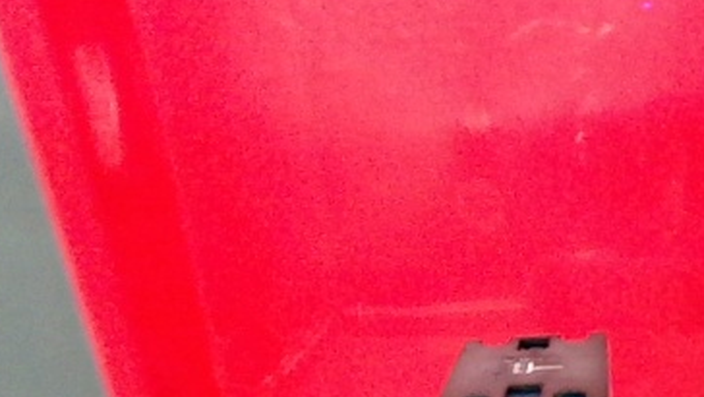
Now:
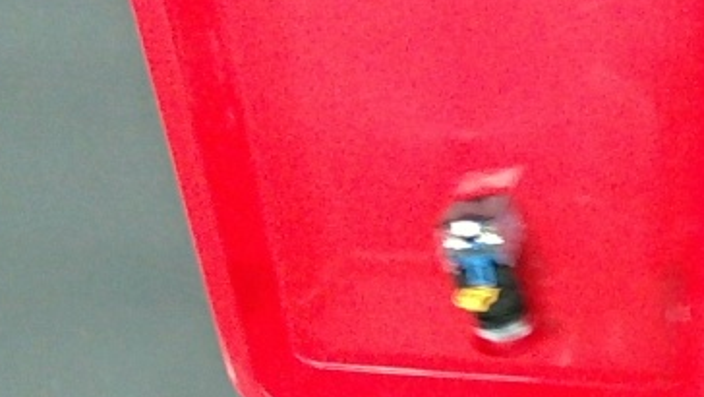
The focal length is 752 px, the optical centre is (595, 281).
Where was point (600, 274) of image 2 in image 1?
[678, 322]
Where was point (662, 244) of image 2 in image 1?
out of view
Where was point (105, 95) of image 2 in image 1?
out of view
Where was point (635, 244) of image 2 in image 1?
out of view
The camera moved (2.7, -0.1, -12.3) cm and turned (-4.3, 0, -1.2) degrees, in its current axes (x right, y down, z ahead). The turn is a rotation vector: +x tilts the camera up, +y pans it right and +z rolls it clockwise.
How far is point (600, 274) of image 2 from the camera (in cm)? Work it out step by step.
Same point in image 1: (678, 322)
Lens distortion: small
Corrected for the turn = (678, 322) rotated by (4.3, 0, 1.2) degrees = (678, 267)
Shift in x = 678 − 600 = 78 px
Pixels from centre = 678 − 595 = 83 px
Depth = (focal length × move right − pixels from centre × move ahead) ÷ shift = (752 × 2.7 − 83 × (-12.3)) ÷ 78 = (2030.4 − (-1020.9)) ÷ 78 = 3051.3 ÷ 78 = 39.1 cm
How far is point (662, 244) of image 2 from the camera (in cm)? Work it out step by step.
Same point in image 1: out of view, so can't triangulate
Depth by eye ≈ 37.6 cm
